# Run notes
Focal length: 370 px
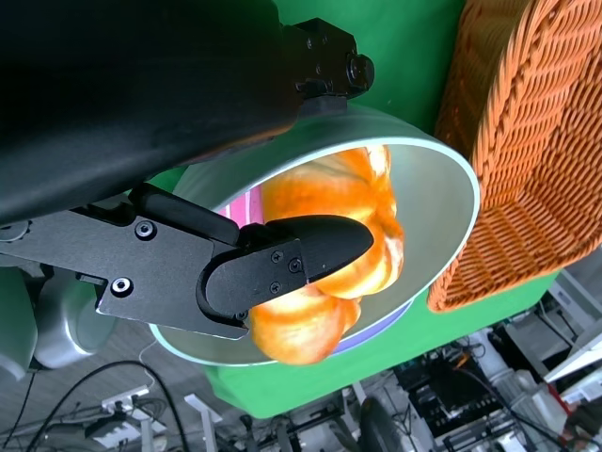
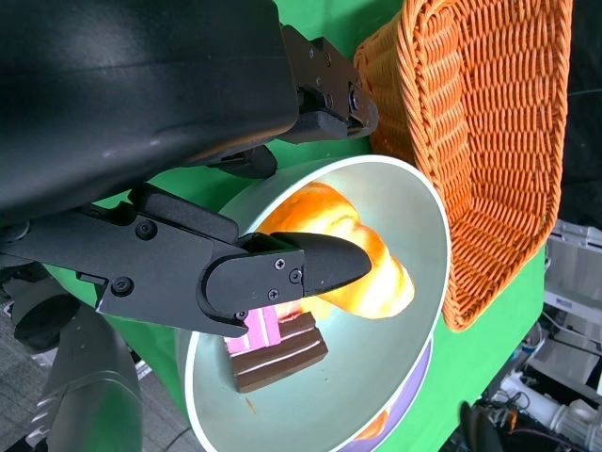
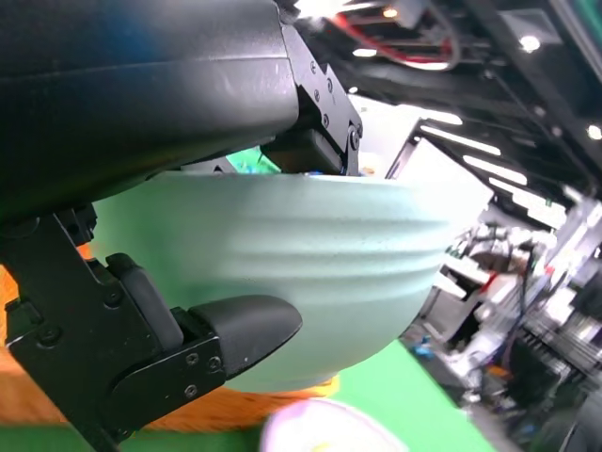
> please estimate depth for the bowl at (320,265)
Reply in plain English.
Roughly 0.11 meters from the viewpoint.
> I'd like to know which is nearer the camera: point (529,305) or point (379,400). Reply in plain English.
It's point (379,400).
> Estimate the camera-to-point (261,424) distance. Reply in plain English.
Roughly 0.35 meters from the viewpoint.
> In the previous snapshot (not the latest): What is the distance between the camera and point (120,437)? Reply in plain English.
About 0.36 meters from the camera.
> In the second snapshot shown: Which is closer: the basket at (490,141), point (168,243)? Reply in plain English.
Point (168,243) is closest.
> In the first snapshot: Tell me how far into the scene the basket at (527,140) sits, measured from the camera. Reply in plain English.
Around 0.32 meters.
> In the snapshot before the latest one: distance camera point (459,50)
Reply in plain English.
0.34 meters, roughly.
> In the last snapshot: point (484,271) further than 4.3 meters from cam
Nope.
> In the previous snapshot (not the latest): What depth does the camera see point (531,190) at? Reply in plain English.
Somewhere near 0.37 meters.
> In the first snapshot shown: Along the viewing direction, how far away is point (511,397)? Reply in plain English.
Looks like 2.38 meters.
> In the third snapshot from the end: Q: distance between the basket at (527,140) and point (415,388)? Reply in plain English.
approx 2.65 meters
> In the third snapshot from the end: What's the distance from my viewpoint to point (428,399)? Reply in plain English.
Looks like 2.69 meters.
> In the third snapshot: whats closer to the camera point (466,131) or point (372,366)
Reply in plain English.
Point (372,366), it seems.
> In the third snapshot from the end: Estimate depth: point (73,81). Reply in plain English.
0.06 meters from the camera.
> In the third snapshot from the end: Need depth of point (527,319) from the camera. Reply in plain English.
Roughly 3.20 meters from the viewpoint.
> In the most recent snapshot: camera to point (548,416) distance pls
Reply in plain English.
It's 2.25 meters away.
